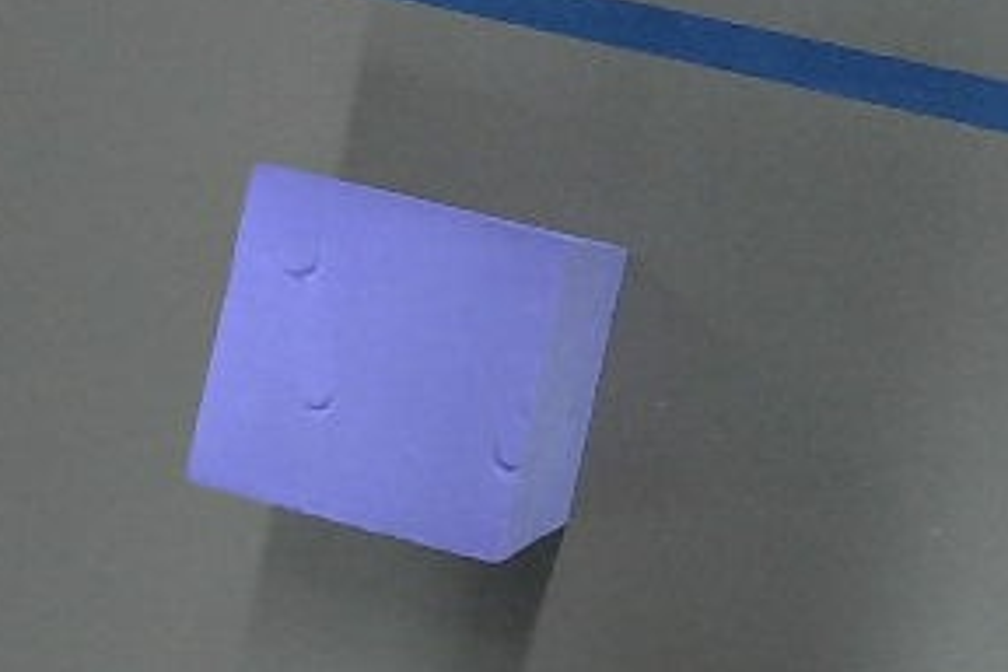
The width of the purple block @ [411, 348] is 0.07 m.
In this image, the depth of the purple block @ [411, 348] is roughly 0.29 m.
